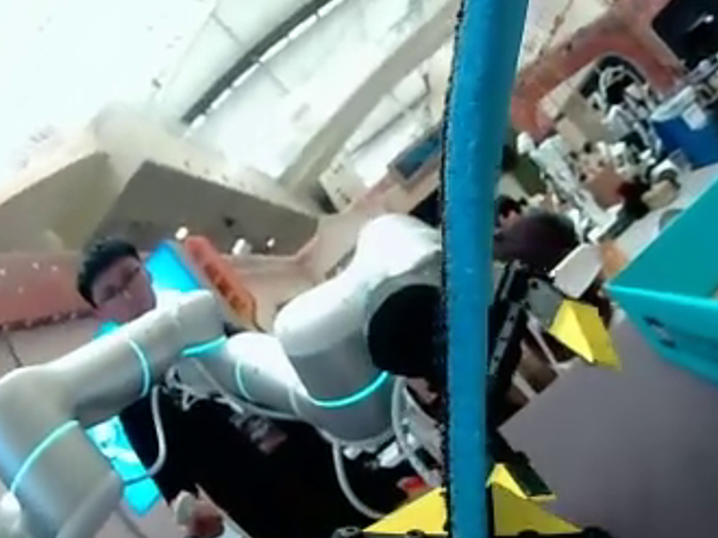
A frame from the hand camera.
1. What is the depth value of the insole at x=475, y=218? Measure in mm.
61 mm.
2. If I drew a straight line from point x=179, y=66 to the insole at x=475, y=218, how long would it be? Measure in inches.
The distance is about 285.0 in.
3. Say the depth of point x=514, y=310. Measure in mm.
Maybe 285 mm.
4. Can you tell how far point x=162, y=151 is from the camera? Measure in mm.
Roughly 6095 mm from the viewpoint.
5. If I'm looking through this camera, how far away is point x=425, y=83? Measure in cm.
It's about 717.8 cm away.
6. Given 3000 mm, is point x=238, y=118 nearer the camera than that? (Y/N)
N.
